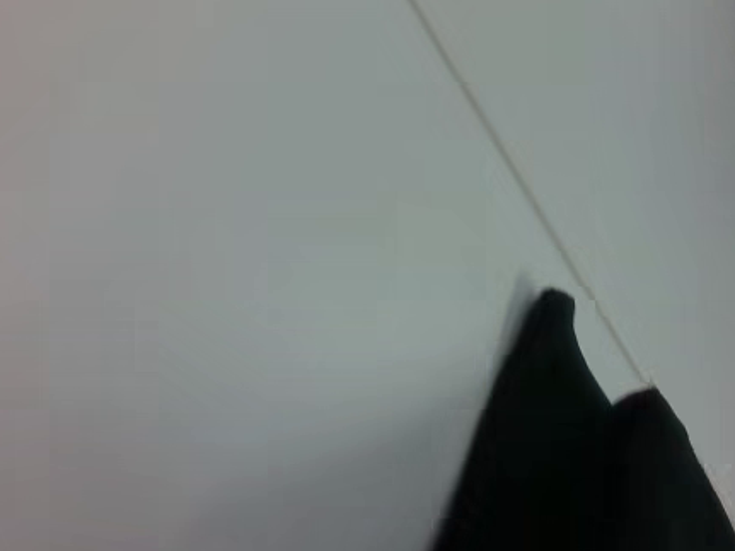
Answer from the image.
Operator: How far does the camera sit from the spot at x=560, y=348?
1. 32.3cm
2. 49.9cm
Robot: 1
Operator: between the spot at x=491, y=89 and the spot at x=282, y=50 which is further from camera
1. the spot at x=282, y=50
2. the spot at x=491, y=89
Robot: 2
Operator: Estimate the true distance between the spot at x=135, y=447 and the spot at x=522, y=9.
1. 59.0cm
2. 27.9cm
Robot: 2
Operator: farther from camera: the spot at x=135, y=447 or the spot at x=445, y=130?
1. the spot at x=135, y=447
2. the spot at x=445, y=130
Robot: 2
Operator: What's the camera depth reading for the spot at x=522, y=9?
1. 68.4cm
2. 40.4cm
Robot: 2
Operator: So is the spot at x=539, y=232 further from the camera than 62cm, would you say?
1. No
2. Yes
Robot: 1
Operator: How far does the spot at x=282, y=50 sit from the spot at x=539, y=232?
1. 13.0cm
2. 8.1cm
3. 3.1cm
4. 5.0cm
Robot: 1
